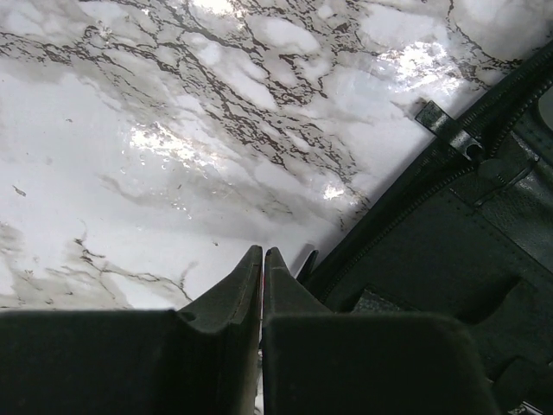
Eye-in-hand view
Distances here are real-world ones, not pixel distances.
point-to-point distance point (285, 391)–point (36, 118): 6.1 inches.
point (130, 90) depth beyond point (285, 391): 4.0 inches.
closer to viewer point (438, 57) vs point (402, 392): Point (402, 392).
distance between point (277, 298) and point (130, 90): 4.0 inches.
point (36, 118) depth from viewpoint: 5.4 inches.
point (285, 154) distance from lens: 5.6 inches.
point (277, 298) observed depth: 3.4 inches.
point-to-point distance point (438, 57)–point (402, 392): 5.1 inches.
